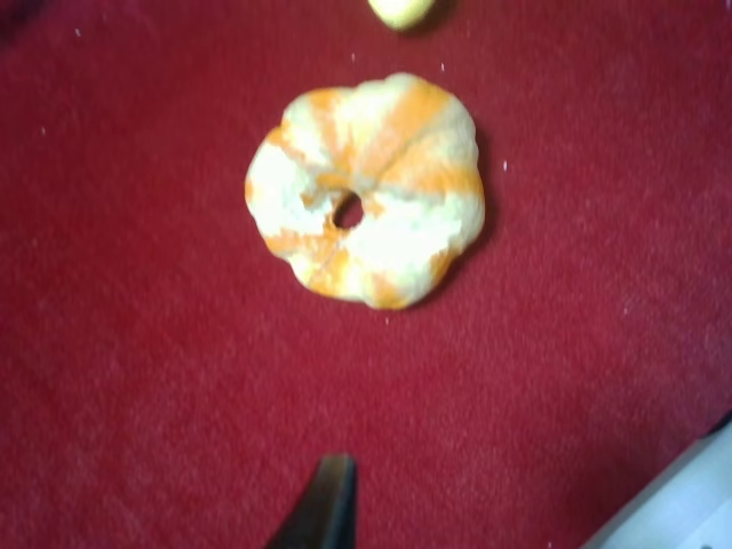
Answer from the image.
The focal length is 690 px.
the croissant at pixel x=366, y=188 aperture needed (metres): 0.102
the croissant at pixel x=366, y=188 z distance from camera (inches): 11.8
